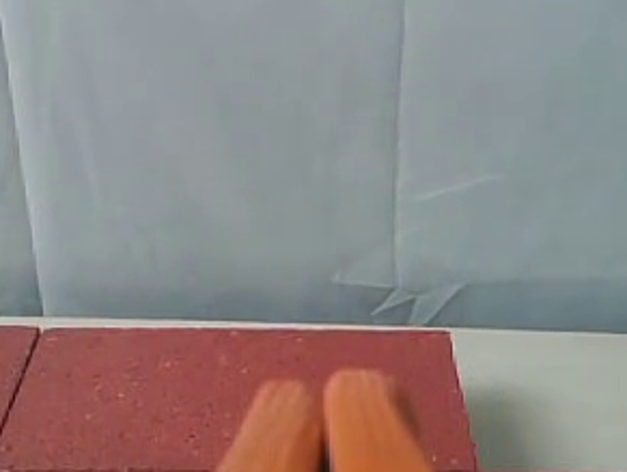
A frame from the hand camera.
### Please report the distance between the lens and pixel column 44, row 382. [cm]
57.7 cm

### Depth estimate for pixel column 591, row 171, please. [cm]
69.4 cm

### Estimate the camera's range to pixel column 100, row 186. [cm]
70.9 cm

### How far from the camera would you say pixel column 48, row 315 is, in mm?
761 mm

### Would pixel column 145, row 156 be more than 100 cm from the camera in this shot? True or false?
False

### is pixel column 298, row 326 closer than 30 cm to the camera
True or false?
False

